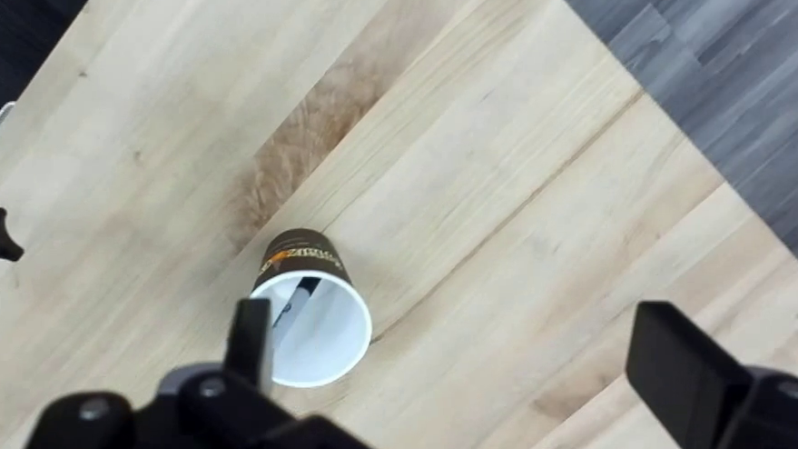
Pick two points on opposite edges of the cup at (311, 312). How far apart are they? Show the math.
True span: about 11.9 cm
Opposite edges: (290, 230), (330, 381)
Span in pixels = sqrt((330 - 290)^2 + (381 - 230)^2) = 156 px
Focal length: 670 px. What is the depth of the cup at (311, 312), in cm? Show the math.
Depth = focal length * true span / span in pixels = 670 * 11.9 / 156 = 51.1 cm
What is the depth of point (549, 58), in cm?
48.4
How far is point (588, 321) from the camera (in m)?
0.584
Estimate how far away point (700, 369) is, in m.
0.131
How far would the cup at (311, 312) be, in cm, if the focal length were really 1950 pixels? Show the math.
Depth = focal length * true span / span in pixels = 1950 * 11.9 / 156 = 148.8 cm
